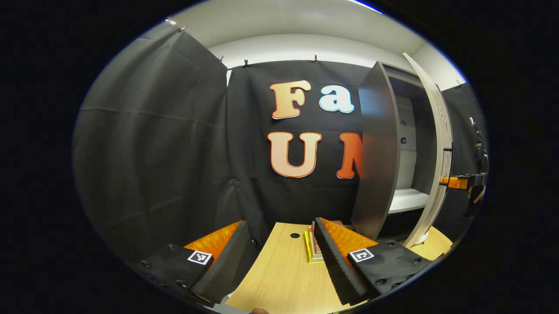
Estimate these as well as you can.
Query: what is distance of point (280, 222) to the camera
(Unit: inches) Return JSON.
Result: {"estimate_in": 37.9}
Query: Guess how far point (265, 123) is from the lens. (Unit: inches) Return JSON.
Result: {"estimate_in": 36.3}
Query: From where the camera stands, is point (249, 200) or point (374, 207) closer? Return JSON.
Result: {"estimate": "point (374, 207)"}
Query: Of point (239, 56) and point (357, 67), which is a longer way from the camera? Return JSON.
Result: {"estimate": "point (239, 56)"}
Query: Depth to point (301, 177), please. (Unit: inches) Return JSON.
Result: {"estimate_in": 35.1}
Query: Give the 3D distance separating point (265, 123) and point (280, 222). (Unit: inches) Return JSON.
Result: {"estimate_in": 32.6}
